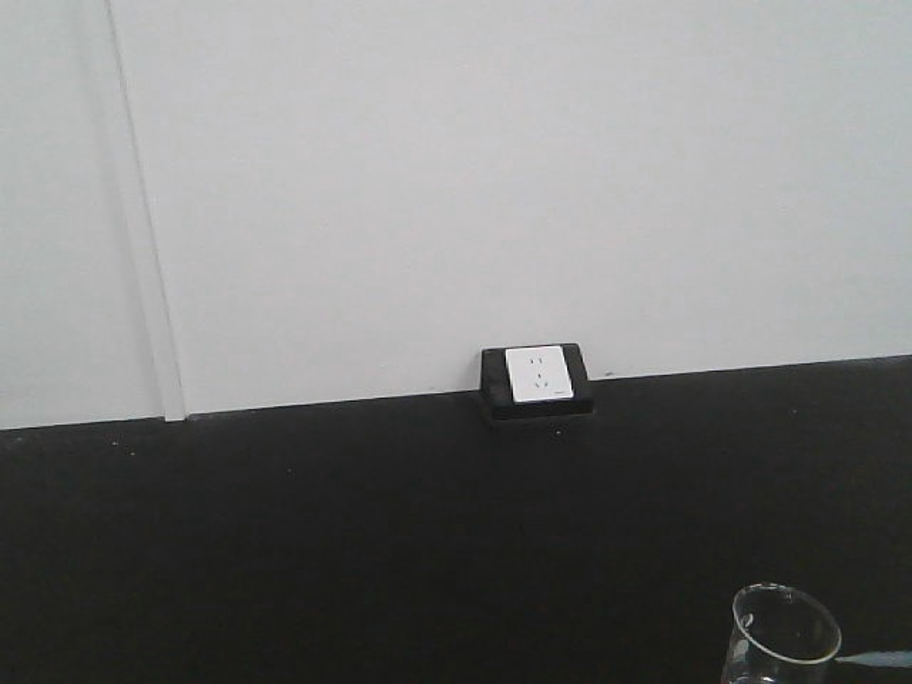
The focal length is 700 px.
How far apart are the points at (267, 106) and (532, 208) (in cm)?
36.3
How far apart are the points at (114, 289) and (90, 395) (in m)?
0.162
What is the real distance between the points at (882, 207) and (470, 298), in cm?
62.6
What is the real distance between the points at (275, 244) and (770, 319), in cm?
75.5
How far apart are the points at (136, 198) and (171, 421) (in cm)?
31.5
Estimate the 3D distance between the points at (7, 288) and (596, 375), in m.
0.809
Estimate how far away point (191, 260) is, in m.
0.910
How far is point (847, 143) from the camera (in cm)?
99.1
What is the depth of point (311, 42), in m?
0.827
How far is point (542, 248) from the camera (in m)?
0.980
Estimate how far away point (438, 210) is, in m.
0.935
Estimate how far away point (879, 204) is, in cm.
103.4
